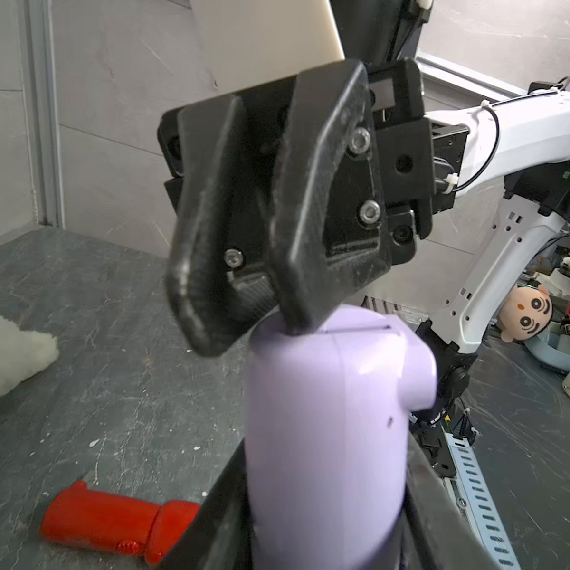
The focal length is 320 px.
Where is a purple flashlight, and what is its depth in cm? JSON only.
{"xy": [326, 433], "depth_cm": 6.0}
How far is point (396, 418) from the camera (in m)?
0.065
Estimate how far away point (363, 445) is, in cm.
6.2
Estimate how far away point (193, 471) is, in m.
0.356
